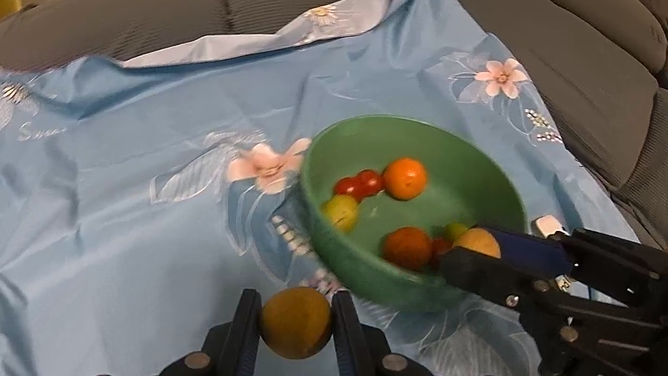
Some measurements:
To get the green bowl at (468, 189) over to the light blue cloth at (112, 205), would it have to go right or left in the image?
=> left
Moving the light blue cloth at (112, 205) toward the green fruit at (341, 210): is that a move to the left or to the right in this view?
=> right
Hey, can you tell me whether the green fruit at (341, 210) is closer to the camera or farther from it than the brownish-yellow fruit at (297, 315)?
=> farther
The light blue cloth at (112, 205) remains still. In the picture, must the brownish-yellow fruit at (297, 315) travel down or up to get to it?
=> up
I'm trying to figure out the layout here. Is the brownish-yellow fruit at (297, 315) on the left or the right of the green bowl at (468, 189) in the photo?
=> left
